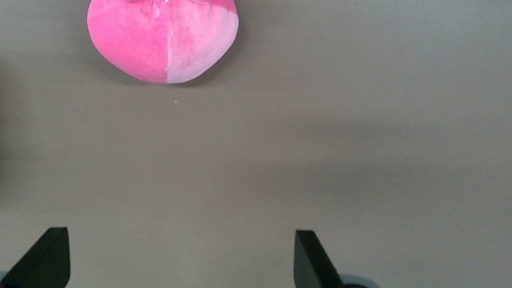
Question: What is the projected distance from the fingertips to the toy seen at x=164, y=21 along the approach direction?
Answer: Counting only the direction the gripper points, the toy seen at x=164, y=21 is ahead of the jaw tips by 26.9 cm.

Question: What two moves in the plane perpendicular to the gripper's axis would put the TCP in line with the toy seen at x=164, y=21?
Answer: The in-plane displacement from the gripper axis to the toy seen at x=164, y=21 amounts to 3.7 cm to the left and 11.6 cm up.

